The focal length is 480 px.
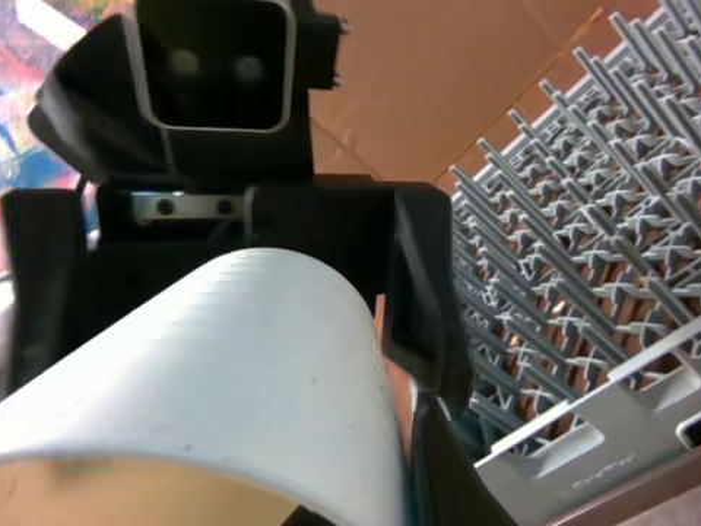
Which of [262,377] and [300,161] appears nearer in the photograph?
[262,377]

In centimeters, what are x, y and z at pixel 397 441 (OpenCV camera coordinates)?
(0.8, 2.9, 7.8)

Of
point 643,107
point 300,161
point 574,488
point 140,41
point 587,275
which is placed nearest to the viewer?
point 140,41

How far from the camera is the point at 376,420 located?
0.256 ft

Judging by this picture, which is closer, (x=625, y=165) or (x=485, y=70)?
(x=625, y=165)

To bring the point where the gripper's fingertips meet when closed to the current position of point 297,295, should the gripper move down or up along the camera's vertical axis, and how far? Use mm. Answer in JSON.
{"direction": "up", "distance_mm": 27}

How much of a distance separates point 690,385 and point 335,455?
299 millimetres

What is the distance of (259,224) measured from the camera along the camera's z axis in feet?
0.523

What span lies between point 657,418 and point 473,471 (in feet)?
0.968

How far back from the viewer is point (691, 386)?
0.890 ft

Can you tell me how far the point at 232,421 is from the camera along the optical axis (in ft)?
0.191

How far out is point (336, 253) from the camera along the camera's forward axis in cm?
16.7

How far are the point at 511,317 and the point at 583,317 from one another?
0.065 m

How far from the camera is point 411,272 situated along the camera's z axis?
137 mm

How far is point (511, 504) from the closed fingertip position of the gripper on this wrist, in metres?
0.305

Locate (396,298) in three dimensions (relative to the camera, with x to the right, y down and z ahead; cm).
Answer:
(1.4, 1.1, 14.2)

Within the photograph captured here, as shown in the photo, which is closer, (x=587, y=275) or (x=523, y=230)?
(x=587, y=275)

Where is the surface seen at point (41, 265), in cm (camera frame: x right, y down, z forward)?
(-8.8, 0.1, 14.2)

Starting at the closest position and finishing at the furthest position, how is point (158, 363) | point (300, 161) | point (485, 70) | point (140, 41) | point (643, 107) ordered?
point (158, 363), point (140, 41), point (300, 161), point (643, 107), point (485, 70)

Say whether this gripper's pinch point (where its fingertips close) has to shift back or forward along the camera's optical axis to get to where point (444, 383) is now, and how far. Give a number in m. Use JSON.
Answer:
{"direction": "forward", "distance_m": 0.022}

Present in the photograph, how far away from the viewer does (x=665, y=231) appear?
39.5 cm

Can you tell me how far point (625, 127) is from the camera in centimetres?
51.8

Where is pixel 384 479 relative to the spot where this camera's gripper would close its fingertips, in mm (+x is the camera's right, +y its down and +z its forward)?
(-3, -4, -29)

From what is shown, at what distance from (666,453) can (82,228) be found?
1.170ft

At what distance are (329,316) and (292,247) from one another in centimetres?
6.7

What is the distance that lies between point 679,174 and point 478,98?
0.427m

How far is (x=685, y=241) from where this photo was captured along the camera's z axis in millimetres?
377
